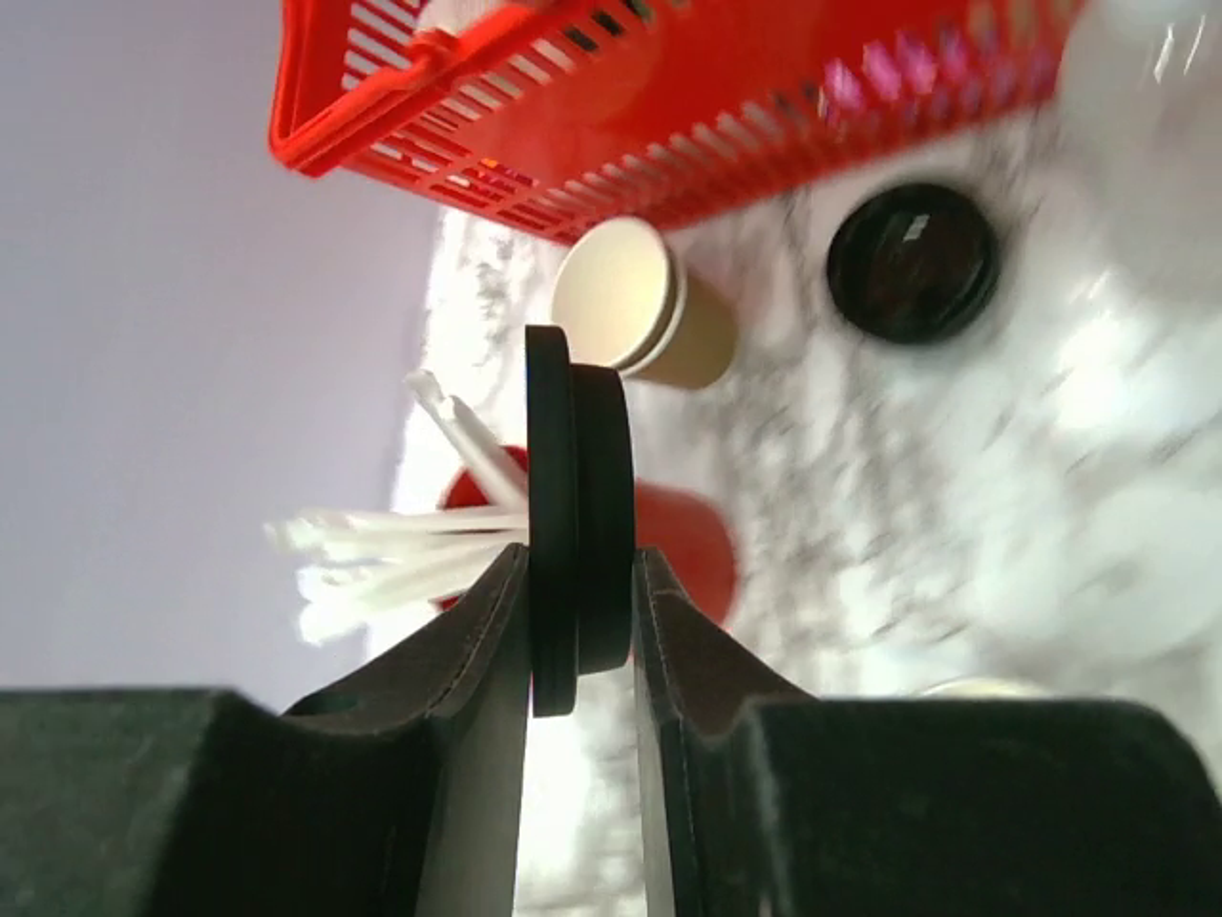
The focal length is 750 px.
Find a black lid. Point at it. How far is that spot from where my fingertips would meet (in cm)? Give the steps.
Where the fingertips would meet: at (584, 562), depth ~ 14.9 cm
Black lid: at (913, 258), depth ~ 39.8 cm
Forward = object depth - fingertip depth = 39.8 - 14.9 = 24.9 cm
Right of the fingertips ~ 16.5 cm
Down from the fingertips ~ -13.0 cm
Straight-line distance = sqrt(forward**2 + right**2 + down**2) = sqrt(24.9**2 + 16.5**2 + (-13.0)**2) = 32.6 cm
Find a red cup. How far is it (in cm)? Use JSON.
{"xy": [676, 524], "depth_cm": 44.3}
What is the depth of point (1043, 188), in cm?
39.0
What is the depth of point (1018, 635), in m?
0.36
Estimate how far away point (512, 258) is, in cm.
63.6
